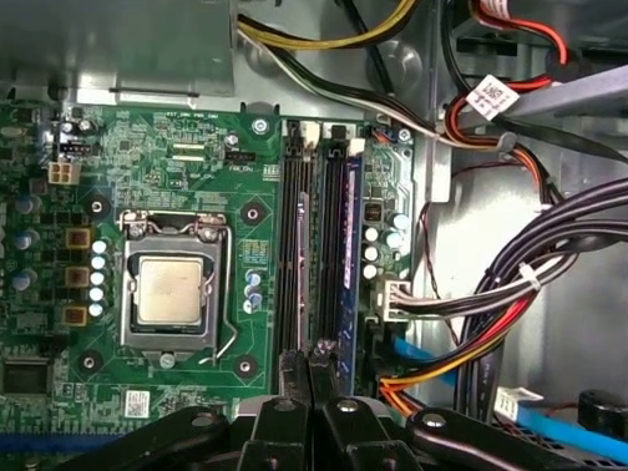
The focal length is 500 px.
Input: For a two-finger grasp, how wide is the CPU socket at x=176, y=253? Use a full sentence.
Output: The CPU socket at x=176, y=253 is approximately 4.6 centimetres in width.
Input: Tell me how long the CPU socket at x=176, y=253 is, end to end. Use a full sentence.
Output: Judging from the image, the CPU socket at x=176, y=253 is about 6.9 centimetres long.
